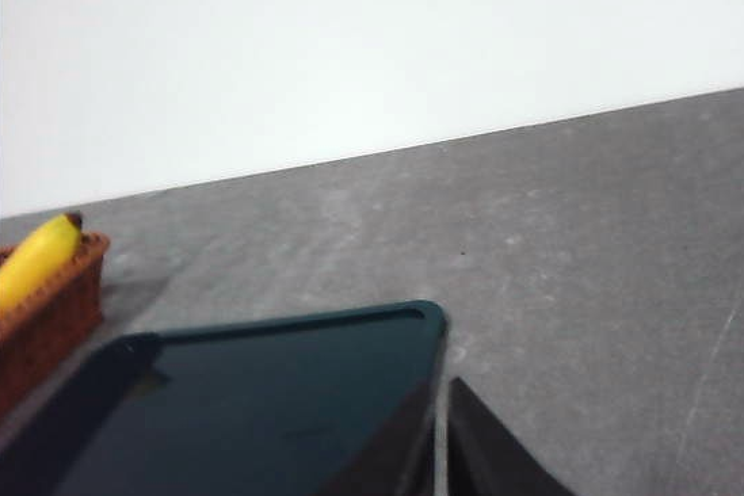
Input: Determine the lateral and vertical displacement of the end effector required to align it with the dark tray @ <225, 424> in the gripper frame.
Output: Move the gripper 12.3 cm left and 14.8 cm down.
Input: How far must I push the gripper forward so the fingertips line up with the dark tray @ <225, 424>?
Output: About 19.0 cm, forward only.
